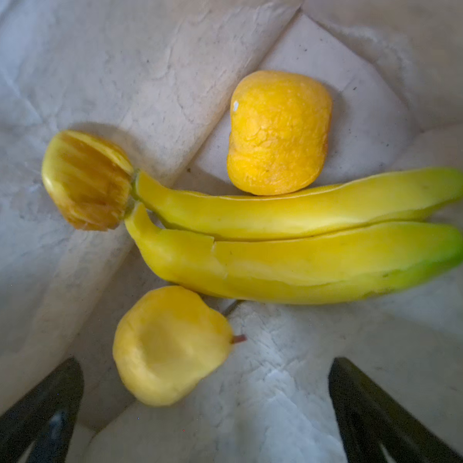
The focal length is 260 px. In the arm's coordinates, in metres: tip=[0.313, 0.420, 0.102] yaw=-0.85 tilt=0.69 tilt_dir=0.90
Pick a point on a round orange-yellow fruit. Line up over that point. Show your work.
Round orange-yellow fruit: at (277, 132)
Spot straight below the gripper: (214, 349)
Offset right in the image ≈ 0.035 m
Offset up in the image ≈ 0.097 m
Image right, in the arm's axes = (cos(yaw), sin(yaw)) = (cos(-0.85), sin(-0.85)) = (0.660, -0.751)
Image up, in the arm's axes = (-sin(yaw), cos(yaw)) = (0.751, 0.660)
Move = offset right · image right + offset up · image up = 0.035 · (0.660, -0.751) + 0.097 · (0.751, 0.660) = (0.096, 0.038) m
New position = tip + move = (0.313, 0.420) + (0.096, 0.038) = (0.409, 0.458) m
Length of the move = √(0.096² + 0.038²) = 0.103 m
Already lined up (within 0.02 m)? 0.103 ≥ 0.02, so no
